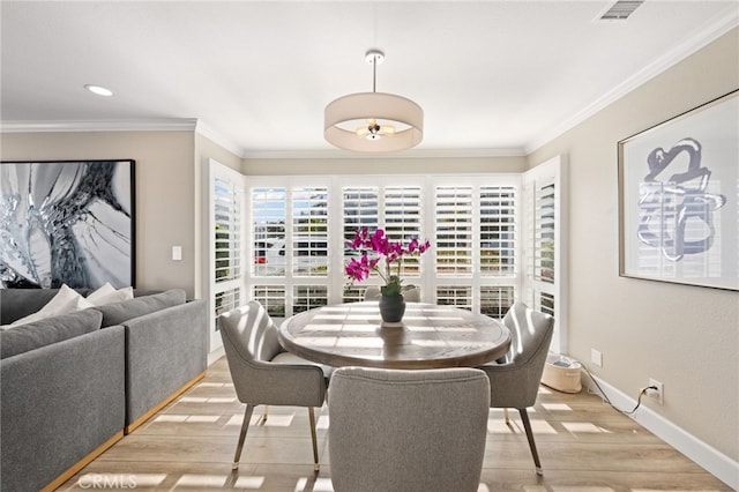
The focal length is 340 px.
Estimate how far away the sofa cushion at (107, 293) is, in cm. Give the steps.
Opposite edges: (85, 298), (133, 289)
Real size ≈ 39.3 cm
Apparent size = √((133 − 85)² + (298 − 289)²) = 49 px
Distance = focal length × real size / apparent size = 340 × 39.3 / 49 = 272.7 cm
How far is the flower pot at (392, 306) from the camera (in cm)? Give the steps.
Opposite edges: (392, 294), (392, 323)
Real size ≈ 17.6 cm
Apparent size = 323 − 294 = 29 px
Distance = focal length × real size / apparent size = 340 × 17.6 / 29 = 206.3 cm
